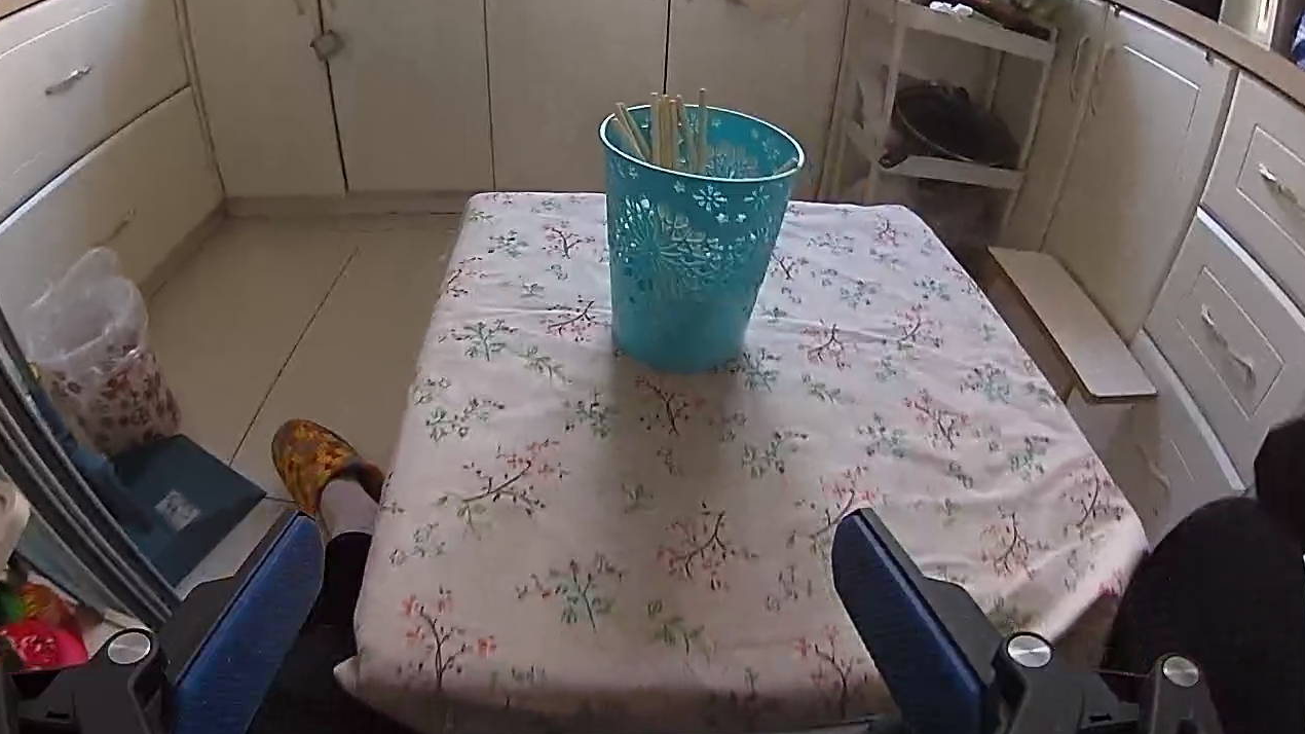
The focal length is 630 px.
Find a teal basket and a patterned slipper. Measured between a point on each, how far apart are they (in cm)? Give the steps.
Teal basket: pixel (690, 242), depth ≈ 37.7 cm
Patterned slipper: pixel (307, 455), depth ≈ 77.6 cm
Difference across the image ≈ 47.4 cm
Depth difference = 77.6 - 37.7 = 39.9 cm
Distance = sqrt(difference across the image^2 + depth difference^2) = sqrt(47.4^2 + 39.9^2) = 62.0 cm
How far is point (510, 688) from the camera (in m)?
0.27
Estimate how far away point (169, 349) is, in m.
1.13
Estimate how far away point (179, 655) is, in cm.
6.6
